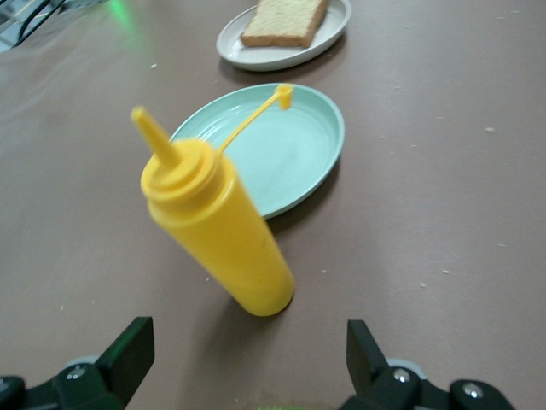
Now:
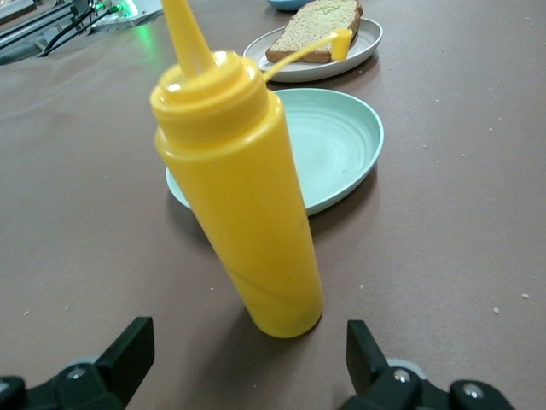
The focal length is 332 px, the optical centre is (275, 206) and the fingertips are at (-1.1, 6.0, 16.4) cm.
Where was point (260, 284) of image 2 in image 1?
[240, 286]
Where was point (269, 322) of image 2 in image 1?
[252, 306]
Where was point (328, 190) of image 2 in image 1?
[298, 188]
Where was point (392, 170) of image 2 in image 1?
[353, 161]
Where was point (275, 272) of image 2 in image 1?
[249, 278]
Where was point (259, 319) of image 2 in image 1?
[244, 304]
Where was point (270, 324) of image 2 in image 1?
[253, 307]
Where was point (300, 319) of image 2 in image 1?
[275, 302]
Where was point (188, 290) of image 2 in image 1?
[188, 282]
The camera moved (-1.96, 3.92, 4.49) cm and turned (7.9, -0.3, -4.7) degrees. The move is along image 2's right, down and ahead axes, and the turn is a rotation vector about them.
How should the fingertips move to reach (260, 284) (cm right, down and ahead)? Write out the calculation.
Same point in image 1: (240, 286)
Lens distortion: small
With the camera's turn undone = (240, 286) rotated by (-7.9, 0.3, 4.7) degrees = (232, 333)
Shift in y = 333 - 284 = 49 px
Pixels from centre = 333 - 206 = 127 px
Depth = (focal length × move down - pixels from centre × move ahead) / shift = (332 × 3.92 - 127 × 4.49) / 49 = (1301.44 - 570.23) / 49 = 731.21 / 49 = 14.9 cm
Right of the camera = (x - centre x) × depth / focal length = (260 - 275) × 14.9 / 332 = -0.7 cm
Down from the camera = (y - centre y) × depth / focal length = (284 - 206) × 14.9 / 332 = 3.5 cm
From the fingertips = (right, down, depth) - fingertips = (-0.7, 3.5, 14.9) - (-1.1, 6.0, 16.4) = (0.4, -2.5, -1.5) cm
Between the fingers? no
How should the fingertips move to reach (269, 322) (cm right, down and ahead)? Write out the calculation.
Same point in image 1: (252, 306)
Lens distortion: small
With the camera's turn undone = (252, 306) rotated by (-7.9, 0.3, 4.7) degrees = (242, 356)
Shift in y = 356 - 322 = 34 px
Pixels from centre = 356 - 206 = 150 px
Depth = (focal length × move down - pixels from centre × move ahead) / shift = (332 × 3.92 - 150 × 4.49) / 34 = (1301.44 - 673.5) / 34 = 627.94 / 34 = 18.5 cm
Right of the camera = (x - centre x) × depth / focal length = (269 - 275) × 18.5 / 332 = -0.3 cm
Down from the camera = (y - centre y) × depth / focal length = (322 - 206) × 18.5 / 332 = 6.5 cm
From the fingertips = (right, down, depth) - fingertips = (-0.3, 6.5, 18.5) - (-1.1, 6.0, 16.4) = (0.8, 0.5, 2.1) cm
Between the fingers? no
